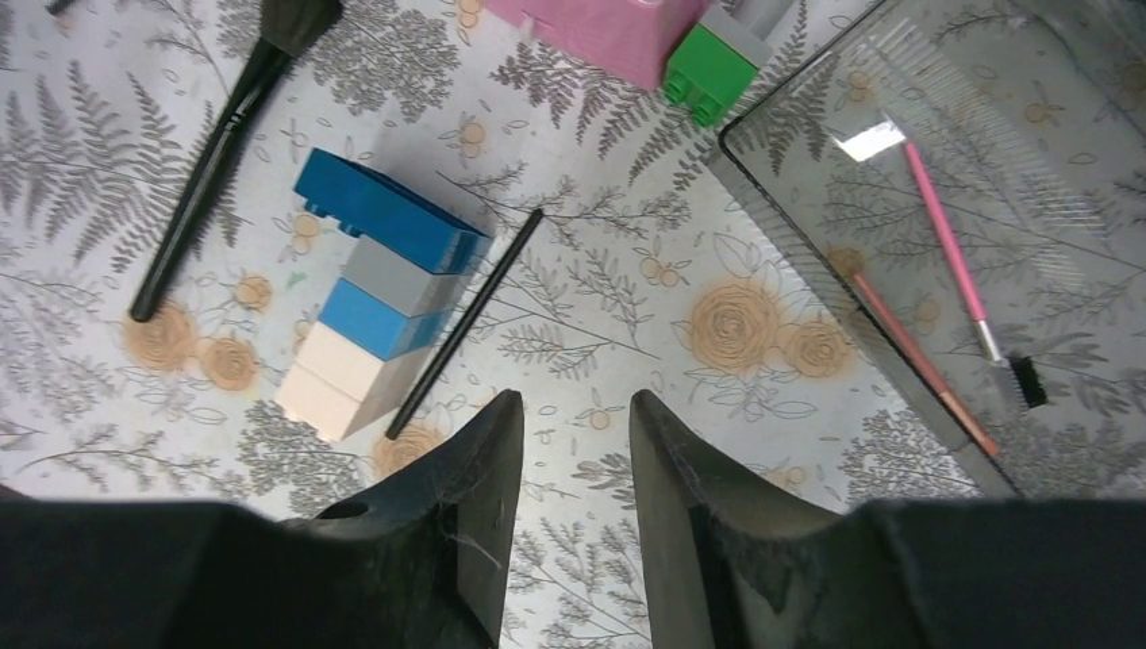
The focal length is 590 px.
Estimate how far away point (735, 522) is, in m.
0.07
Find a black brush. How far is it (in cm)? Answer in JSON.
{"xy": [300, 30], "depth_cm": 26.6}
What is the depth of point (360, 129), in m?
0.28
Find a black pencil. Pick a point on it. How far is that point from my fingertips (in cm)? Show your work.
Where the fingertips would meet: pixel (575, 403), depth ≈ 14.9 cm
Black pencil: pixel (507, 260), depth ≈ 27.9 cm
Ahead = object depth − fingertip depth = 27.9 − 14.9 = 13.0 cm
Right of the fingertips ≈ -3.3 cm
Down from the fingertips ≈ -5.2 cm
Total distance = √(ahead² + right² + down²) = √(13.0² + (-3.3)² + (-5.2)²) = 14.4 cm
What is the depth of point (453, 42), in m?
0.27
